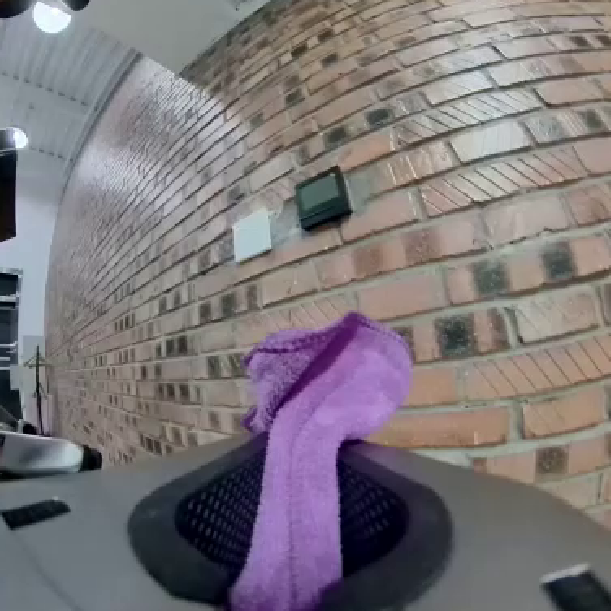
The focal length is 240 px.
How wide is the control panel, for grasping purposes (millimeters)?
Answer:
~85 millimeters.
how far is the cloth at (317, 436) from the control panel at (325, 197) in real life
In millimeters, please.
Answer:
~374 millimeters.
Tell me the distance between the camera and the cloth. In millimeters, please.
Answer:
~84 millimeters.
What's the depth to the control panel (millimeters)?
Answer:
~375 millimeters.
